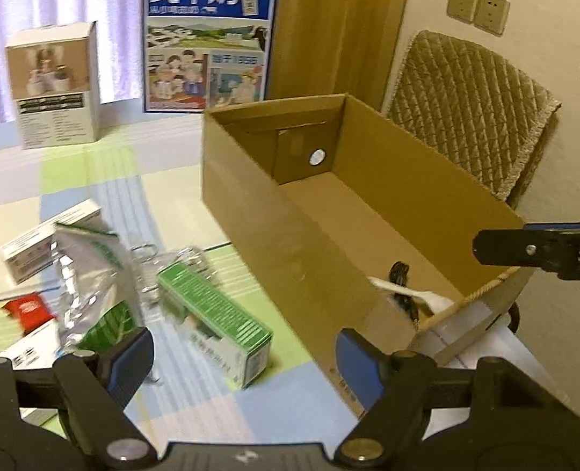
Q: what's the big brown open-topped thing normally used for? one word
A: storage
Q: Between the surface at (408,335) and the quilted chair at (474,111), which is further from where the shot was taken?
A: The quilted chair at (474,111)
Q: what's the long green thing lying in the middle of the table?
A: a small green box
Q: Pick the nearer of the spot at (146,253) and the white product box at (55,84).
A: The spot at (146,253)
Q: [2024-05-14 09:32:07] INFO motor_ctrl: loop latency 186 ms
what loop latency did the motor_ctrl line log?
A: the logged loop latency was 186 ms.
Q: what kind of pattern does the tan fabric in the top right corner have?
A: quilted diamond pattern
